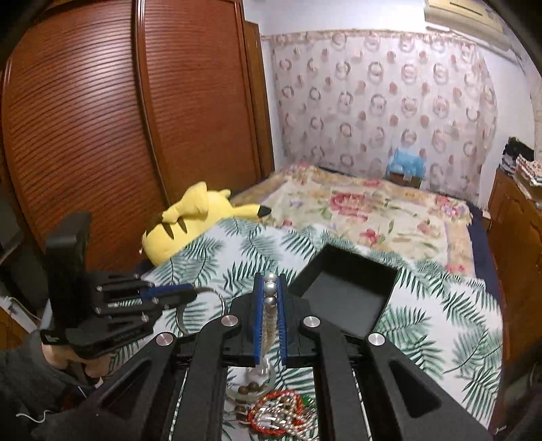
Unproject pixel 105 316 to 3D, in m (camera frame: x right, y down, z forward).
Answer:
(-0.147, 0.078, 0.130)

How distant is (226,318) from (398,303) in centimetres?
30.5

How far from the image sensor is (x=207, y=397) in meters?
0.044

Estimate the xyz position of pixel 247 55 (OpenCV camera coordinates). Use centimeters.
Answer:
(-14.8, -114.4, 102.3)

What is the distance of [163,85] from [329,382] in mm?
1103

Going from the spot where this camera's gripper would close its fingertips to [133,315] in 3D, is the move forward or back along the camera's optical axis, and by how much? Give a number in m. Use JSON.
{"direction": "forward", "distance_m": 0.019}

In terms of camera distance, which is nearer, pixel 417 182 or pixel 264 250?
pixel 264 250

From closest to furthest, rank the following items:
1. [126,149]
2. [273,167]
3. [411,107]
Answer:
1. [126,149]
2. [411,107]
3. [273,167]

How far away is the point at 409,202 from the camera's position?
1.036 meters

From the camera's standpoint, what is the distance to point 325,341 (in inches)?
2.63

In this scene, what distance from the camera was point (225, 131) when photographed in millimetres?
1127

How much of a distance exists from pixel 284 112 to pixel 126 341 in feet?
7.923

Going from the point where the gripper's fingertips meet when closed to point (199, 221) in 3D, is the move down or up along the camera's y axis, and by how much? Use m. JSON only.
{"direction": "up", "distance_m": 0.067}

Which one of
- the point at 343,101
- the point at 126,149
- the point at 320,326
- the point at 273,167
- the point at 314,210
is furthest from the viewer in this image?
the point at 273,167

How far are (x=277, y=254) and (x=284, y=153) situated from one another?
2.192 meters

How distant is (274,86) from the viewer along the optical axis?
1.950 m

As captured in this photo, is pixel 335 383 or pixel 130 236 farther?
pixel 130 236

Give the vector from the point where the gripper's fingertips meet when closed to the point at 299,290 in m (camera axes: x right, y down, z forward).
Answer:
(0.043, 0.056, 0.172)

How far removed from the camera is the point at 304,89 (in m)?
1.790

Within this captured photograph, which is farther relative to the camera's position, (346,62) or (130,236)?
(346,62)

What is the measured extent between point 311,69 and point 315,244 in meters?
2.051

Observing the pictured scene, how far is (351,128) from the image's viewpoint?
1.767 m

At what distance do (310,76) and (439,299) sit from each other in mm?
2185

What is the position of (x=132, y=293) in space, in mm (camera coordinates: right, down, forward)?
(-153, 72, 189)

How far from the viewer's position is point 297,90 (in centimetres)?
183.4

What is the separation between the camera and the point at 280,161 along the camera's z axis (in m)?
2.482

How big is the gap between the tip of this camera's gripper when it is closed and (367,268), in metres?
0.225
